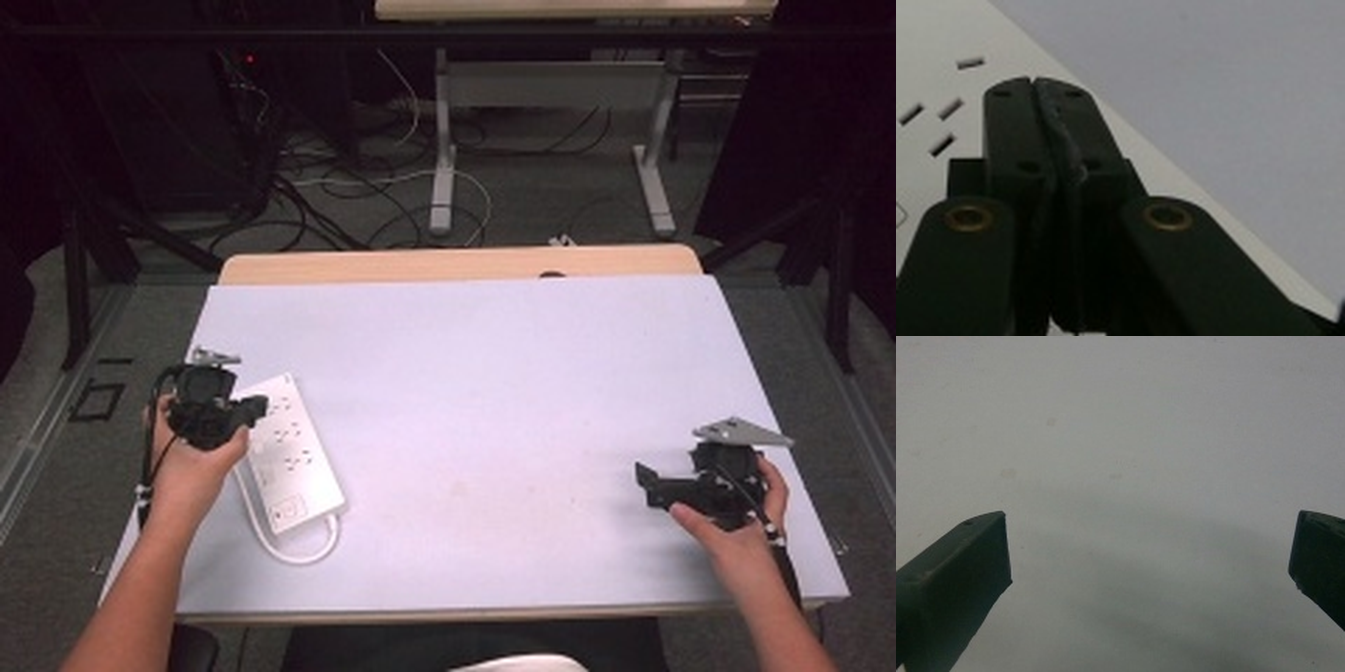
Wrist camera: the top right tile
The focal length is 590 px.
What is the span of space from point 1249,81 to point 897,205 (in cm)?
12.9

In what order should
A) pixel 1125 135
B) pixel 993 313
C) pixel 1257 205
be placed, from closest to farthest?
1. pixel 993 313
2. pixel 1125 135
3. pixel 1257 205

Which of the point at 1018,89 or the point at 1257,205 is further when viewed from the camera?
the point at 1257,205

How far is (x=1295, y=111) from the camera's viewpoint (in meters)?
0.214

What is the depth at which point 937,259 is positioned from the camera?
63mm

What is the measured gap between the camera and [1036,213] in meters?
0.079

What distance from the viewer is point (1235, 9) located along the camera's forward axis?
0.223 m

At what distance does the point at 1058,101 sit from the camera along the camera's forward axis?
0.308 feet

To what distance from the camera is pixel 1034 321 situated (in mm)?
82

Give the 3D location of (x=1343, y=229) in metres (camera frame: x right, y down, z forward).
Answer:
(0.067, 0.019, 0.203)

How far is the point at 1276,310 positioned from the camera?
0.211 feet

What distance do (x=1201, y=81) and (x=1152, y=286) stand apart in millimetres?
149

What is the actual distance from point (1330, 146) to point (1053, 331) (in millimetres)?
118

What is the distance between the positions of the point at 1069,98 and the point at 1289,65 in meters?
0.143

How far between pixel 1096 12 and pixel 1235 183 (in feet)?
0.247

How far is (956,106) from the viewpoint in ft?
0.516

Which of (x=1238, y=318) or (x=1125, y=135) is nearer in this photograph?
(x=1238, y=318)

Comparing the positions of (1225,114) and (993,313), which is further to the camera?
(1225,114)

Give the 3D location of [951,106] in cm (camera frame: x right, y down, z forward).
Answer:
(-4.7, -1.7, 15.7)

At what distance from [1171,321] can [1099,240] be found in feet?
0.063

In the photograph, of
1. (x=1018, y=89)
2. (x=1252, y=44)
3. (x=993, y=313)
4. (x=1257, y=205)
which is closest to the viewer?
(x=993, y=313)

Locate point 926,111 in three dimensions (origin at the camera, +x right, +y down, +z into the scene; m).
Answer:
(-0.053, -0.015, 0.154)

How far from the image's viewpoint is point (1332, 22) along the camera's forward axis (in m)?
0.231
